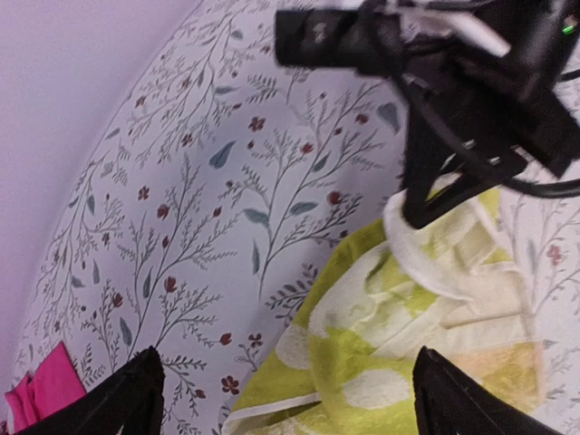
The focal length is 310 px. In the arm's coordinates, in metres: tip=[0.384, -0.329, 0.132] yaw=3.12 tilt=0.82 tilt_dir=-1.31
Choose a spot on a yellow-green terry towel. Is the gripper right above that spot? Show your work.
Yellow-green terry towel: at (439, 285)
Where the gripper would land: (328, 346)
Offset right in the picture ~ 0.069 m
Offset up in the picture ~ 0.033 m
Picture right, in the arm's axes = (cos(yaw), sin(yaw)) = (cos(3.12), sin(3.12)) = (-1.000, 0.022)
Picture up, in the arm's axes = (-sin(yaw), cos(yaw)) = (-0.022, -1.000)
Move = offset right * picture right + offset up * picture up = 0.069 * (-1.000, 0.022) + 0.033 * (-0.022, -1.000) = (-0.070, -0.031) m
Target = tip + move = (0.384, -0.329) + (-0.070, -0.031) = (0.314, -0.360) m
Distance to move = sqrt((-0.070)**2 + (-0.031)**2) = 0.077 m
Lined up (within 0.02 m)? 0.077 >= 0.02, so no
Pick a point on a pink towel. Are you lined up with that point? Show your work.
Pink towel: at (55, 387)
Where the gripper would land: (328, 346)
Offset right in the picture ~ -0.342 m
Offset up in the picture ~ -0.099 m
Picture right, in the arm's axes = (cos(yaw), sin(yaw)) = (cos(3.12), sin(3.12)) = (-1.000, 0.022)
Picture up, in the arm's axes = (-sin(yaw), cos(yaw)) = (-0.022, -1.000)
Move = offset right * picture right + offset up * picture up = -0.342 * (-1.000, 0.022) + (-0.099) * (-0.022, -1.000) = (0.344, 0.091) m
Target = tip + move = (0.384, -0.329) + (0.344, 0.091) = (0.728, -0.238) m
Distance to move = sqrt(0.344**2 + 0.091**2) = 0.356 m
Lined up (within 0.02 m)? 0.356 >= 0.02, so no
